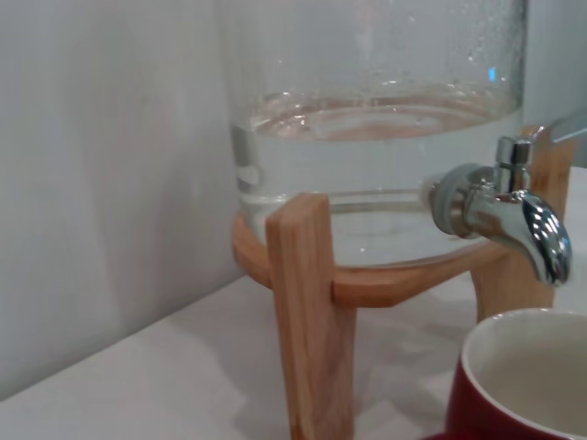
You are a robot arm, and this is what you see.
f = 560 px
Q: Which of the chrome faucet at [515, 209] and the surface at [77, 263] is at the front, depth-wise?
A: The nearer one is the chrome faucet at [515, 209].
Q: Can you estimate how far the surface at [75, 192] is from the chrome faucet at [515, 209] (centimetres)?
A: ~27.1 cm
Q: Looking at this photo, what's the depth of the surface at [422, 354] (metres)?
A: Approximately 0.359 m.
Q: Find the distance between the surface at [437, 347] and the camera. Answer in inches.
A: Looks like 14.3 in.
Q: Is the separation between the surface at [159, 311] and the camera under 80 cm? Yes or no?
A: yes
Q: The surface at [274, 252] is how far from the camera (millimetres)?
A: Somewhere near 222 mm.
